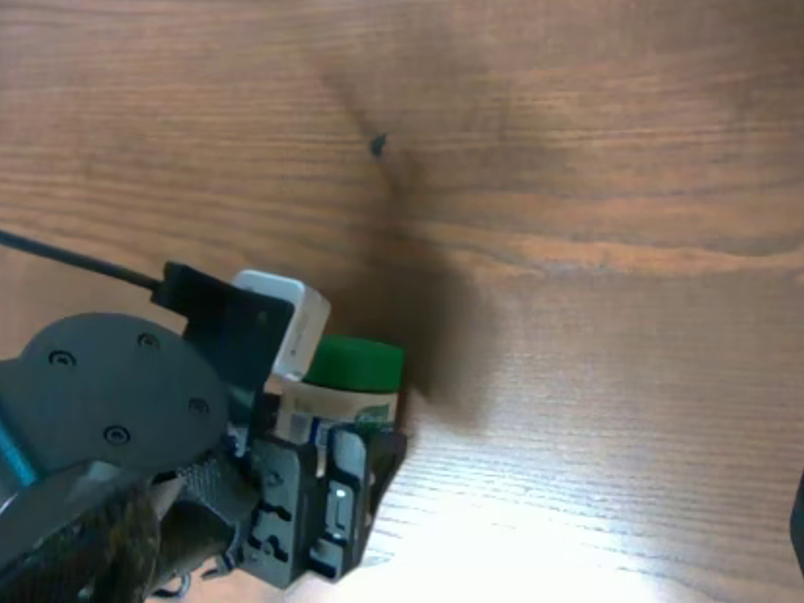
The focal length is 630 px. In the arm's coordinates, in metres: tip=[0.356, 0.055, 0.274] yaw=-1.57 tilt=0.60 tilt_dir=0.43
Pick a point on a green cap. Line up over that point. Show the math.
Green cap: at (359, 364)
Where the gripper would land: (600, 404)
Offset right in the image ≈ -0.127 m
Offset up in the image ≈ 0.022 m
Image right, in the arm's axes = (cos(yaw), sin(yaw)) = (cos(-1.57), sin(-1.57)) = (0.001, -1.000)
Image up, in the arm's axes = (-sin(yaw), cos(yaw)) = (1.000, 0.001)
Move = offset right × image right + offset up × image up = -0.127 × (0.001, -1.000) + 0.022 × (1.000, 0.001) = (0.022, 0.127) m
New position = tip + move = (0.356, 0.055) + (0.022, 0.127) = (0.378, 0.182) m
Distance to move = √(0.022² + 0.127²) = 0.129 m
Lined up to begin with (within 0.02 m)? 0.129 ≥ 0.02, so no
